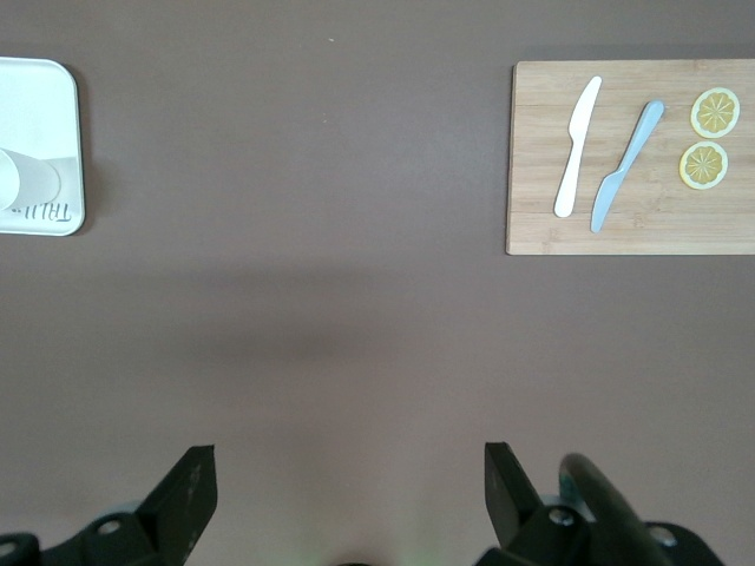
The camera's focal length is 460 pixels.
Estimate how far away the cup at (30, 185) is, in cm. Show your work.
Real span ~ 6.0 cm
Endpoints: (30, 157), (30, 205)
Apparent span = 205 - 157 = 48 px
Depth = focal length * real span / apparent span = 460 * 6.0 / 48 = 57.5 cm
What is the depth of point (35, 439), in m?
0.663
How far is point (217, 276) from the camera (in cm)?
61.9
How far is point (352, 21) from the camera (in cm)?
56.3
